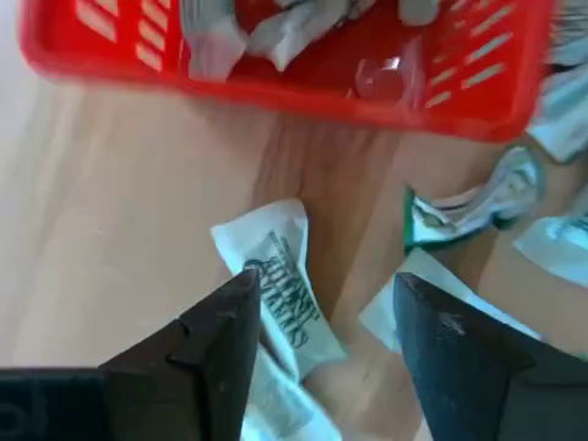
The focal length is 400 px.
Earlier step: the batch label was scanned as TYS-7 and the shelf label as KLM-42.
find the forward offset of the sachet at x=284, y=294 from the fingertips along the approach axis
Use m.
0.024 meters
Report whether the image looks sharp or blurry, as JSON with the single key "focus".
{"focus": "blurry"}
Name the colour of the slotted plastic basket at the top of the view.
The basket is red.
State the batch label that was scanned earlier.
TYS-7
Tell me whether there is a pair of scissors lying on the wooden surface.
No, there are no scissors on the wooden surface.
